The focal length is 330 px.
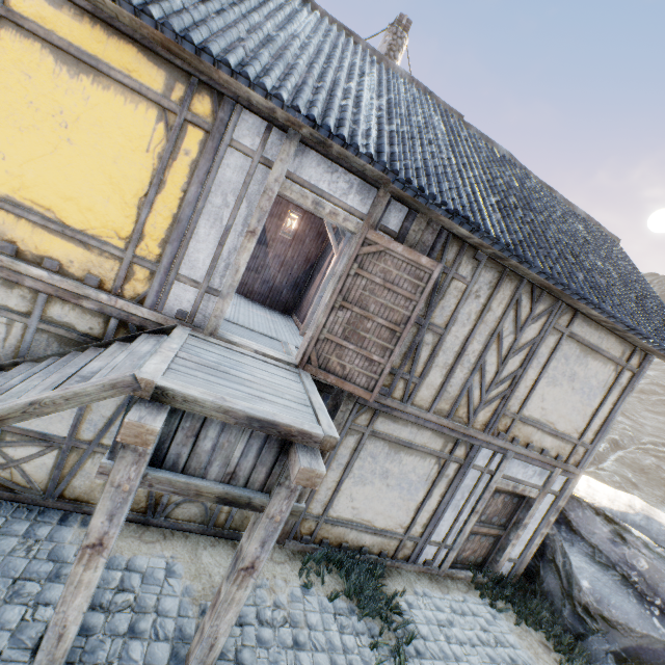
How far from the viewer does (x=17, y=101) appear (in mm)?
3463

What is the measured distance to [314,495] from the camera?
5590mm

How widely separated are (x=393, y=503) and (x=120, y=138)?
675 cm

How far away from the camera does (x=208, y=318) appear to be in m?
4.46

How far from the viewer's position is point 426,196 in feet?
13.5

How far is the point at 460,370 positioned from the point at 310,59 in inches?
206

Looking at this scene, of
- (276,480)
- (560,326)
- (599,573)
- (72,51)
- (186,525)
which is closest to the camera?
(276,480)

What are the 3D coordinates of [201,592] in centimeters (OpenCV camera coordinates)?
(-173, 343, 438)

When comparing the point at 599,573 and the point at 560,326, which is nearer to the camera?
the point at 560,326

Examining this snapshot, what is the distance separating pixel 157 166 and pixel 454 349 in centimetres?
493

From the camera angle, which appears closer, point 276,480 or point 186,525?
point 276,480

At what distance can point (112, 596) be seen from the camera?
389 cm

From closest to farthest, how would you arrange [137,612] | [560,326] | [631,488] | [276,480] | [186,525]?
[276,480]
[137,612]
[186,525]
[560,326]
[631,488]

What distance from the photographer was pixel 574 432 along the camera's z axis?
6.71 m

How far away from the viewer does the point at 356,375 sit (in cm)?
484

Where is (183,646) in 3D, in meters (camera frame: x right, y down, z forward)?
(-1.68, 3.54, 3.75)

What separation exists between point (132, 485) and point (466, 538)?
21.5ft

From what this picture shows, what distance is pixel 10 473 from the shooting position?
4328mm

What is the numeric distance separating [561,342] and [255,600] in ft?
21.1

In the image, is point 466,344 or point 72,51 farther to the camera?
point 466,344

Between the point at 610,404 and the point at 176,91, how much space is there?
904 cm

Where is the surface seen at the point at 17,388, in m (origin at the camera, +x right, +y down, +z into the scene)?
(-2.82, 0.50, 2.97)

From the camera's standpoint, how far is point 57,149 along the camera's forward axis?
3641 mm
